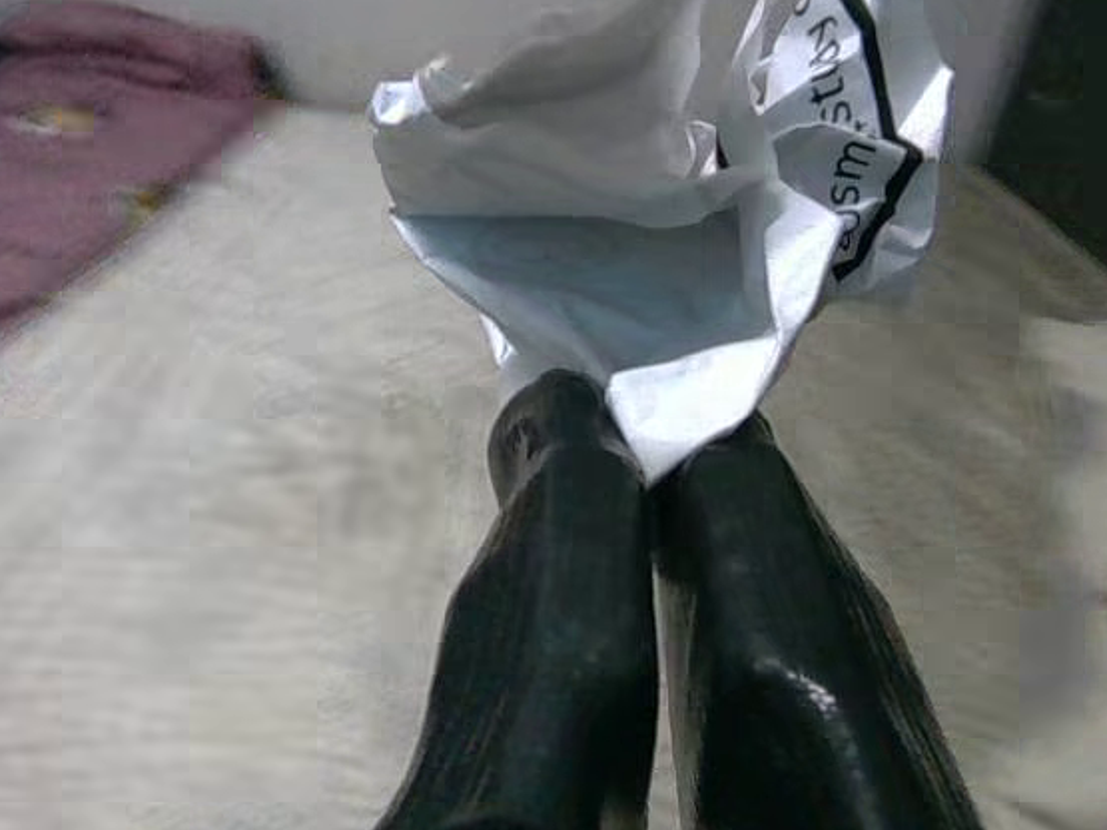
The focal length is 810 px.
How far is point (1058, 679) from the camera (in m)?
0.52
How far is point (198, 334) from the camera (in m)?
0.81
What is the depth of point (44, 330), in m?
0.79
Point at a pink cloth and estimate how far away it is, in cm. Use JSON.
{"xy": [28, 198], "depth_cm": 94.9}
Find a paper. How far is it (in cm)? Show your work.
Location: (641, 246)
Edge pixels: (477, 306), (930, 39)
Apparent span = √((930 − 477)² + (306 − 39)²) = 526 px
Physical span ≈ 6.5 cm
Distance = focal length × physical span / apparent span = 810 × 6.5 / 526 = 10.0 cm
